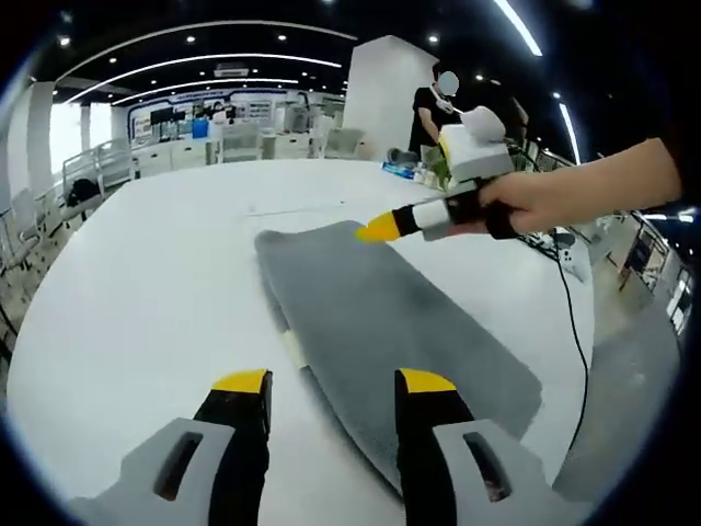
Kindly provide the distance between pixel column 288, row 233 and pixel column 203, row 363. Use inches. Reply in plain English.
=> The distance from pixel column 288, row 233 to pixel column 203, row 363 is 9.2 in.
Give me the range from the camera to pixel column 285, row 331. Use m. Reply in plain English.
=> Pixel column 285, row 331 has a depth from the camera of 0.208 m.
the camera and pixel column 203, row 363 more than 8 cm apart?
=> Yes
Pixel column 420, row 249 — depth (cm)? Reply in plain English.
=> The distance from the camera to pixel column 420, row 249 is 38.6 cm.
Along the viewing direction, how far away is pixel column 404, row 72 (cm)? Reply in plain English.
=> Pixel column 404, row 72 lies at roughly 240.7 cm from the camera.
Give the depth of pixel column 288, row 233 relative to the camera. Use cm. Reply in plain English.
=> The distance between the lens and pixel column 288, row 233 is 34.8 cm.
